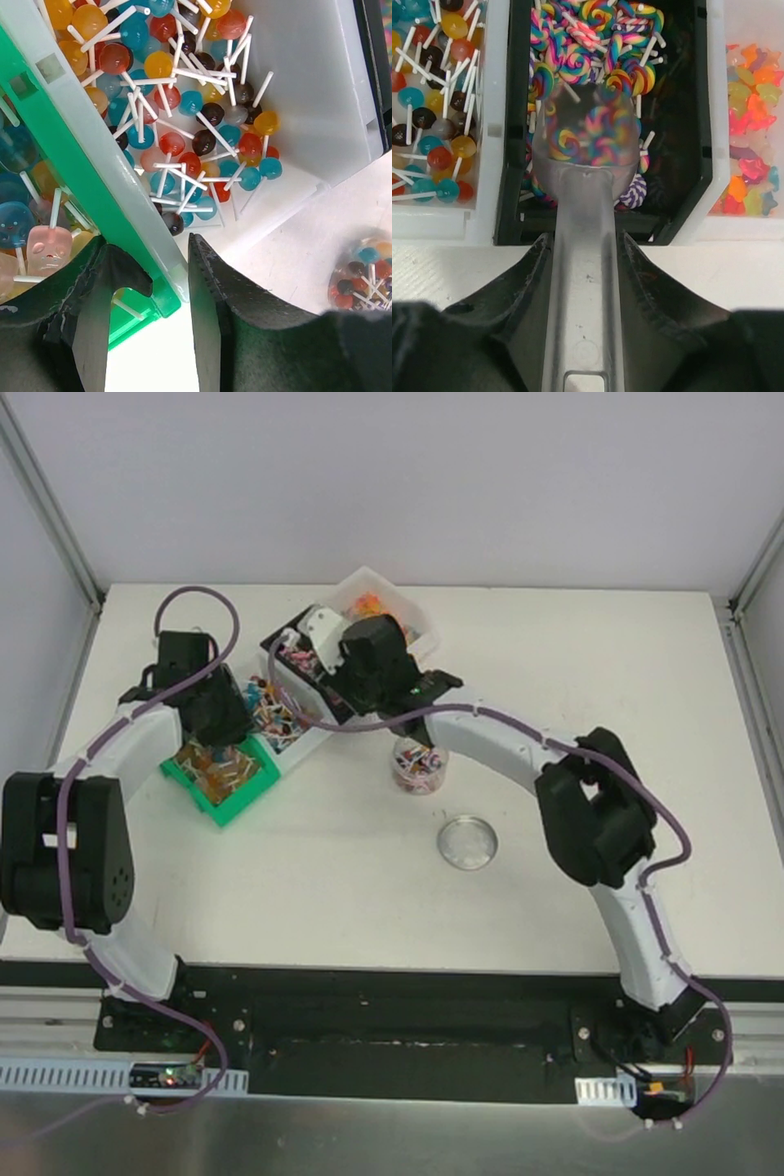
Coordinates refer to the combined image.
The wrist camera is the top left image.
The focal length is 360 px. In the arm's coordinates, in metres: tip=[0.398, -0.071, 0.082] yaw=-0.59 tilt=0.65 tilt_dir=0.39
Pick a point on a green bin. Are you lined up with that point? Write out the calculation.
Green bin: at (49, 122)
Where the gripper would land if lowered straight down: (151, 243)
Gap right in the image ≈ -0.037 m
Gap up in the image ≈ 0.053 m
Image right, in the arm's axes = (cos(yaw), sin(yaw)) = (cos(-0.59), sin(-0.59)) = (0.831, -0.556)
Image up, in the arm's axes = (-sin(yaw), cos(yaw)) = (0.556, 0.831)
Move = gap right * image right + gap up * image up = -0.037 * (0.831, -0.556) + 0.053 * (0.556, 0.831) = (-0.001, 0.065) m
Goal = tip + move = (0.398, -0.071) + (-0.001, 0.065) = (0.397, -0.006) m
Length of the move = sqrt((-0.001)^2 + 0.065^2) = 0.065 m
Lined up (within 0.02 m)? 0.065 >= 0.02, so no
